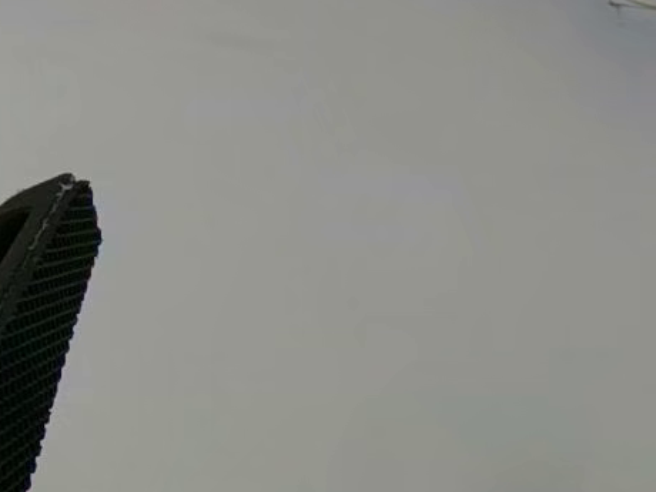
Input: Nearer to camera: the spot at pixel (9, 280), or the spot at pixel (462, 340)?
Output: Pretty sure it's the spot at pixel (9, 280).
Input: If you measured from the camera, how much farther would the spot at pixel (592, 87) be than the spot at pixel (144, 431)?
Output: 6.5 inches, approximately.
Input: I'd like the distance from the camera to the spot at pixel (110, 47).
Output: About 16.4 inches.
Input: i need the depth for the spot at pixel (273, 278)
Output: Maybe 12.2 inches.
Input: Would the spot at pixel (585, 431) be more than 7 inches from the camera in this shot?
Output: Yep.
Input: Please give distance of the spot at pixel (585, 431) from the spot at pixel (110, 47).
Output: ~10.6 inches
